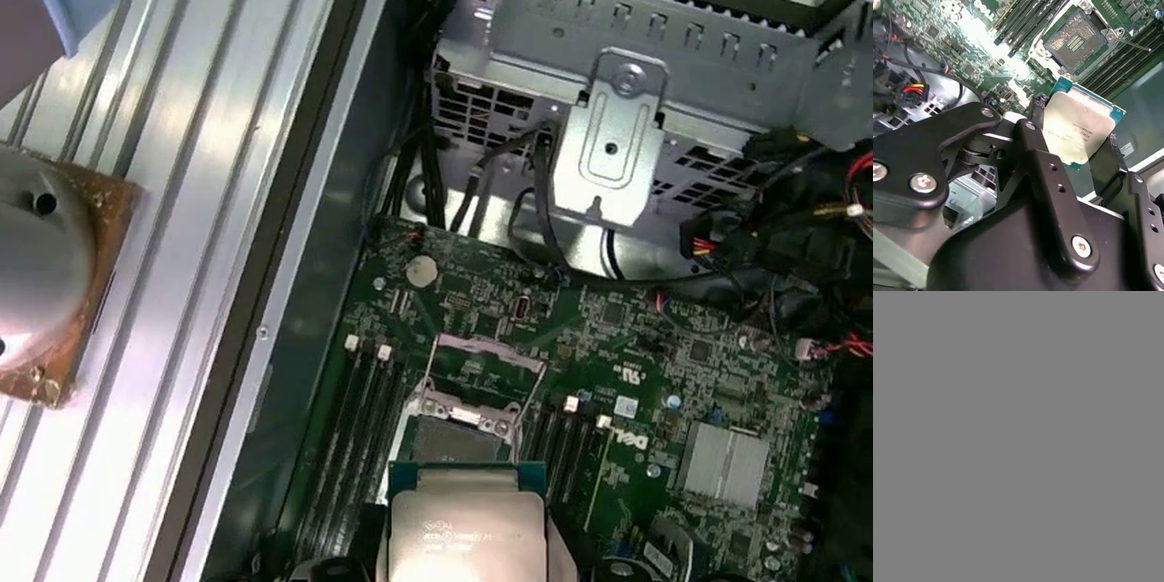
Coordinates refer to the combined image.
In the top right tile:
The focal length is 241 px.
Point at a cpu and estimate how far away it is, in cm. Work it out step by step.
Location: (1081, 123)
Edges: (1044, 108), (1103, 141)
Span in pixels = √((1103 − 1044)² + (141 − 108)²) = 68 px
Physical span ≈ 4.3 cm
Distance from the camera = focal length × physical span ÷ span in pixels = 241 × 4.3 ÷ 68 = 15.2 cm
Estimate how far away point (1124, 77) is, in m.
0.310
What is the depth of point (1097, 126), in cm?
14.5
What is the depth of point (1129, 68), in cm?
30.4
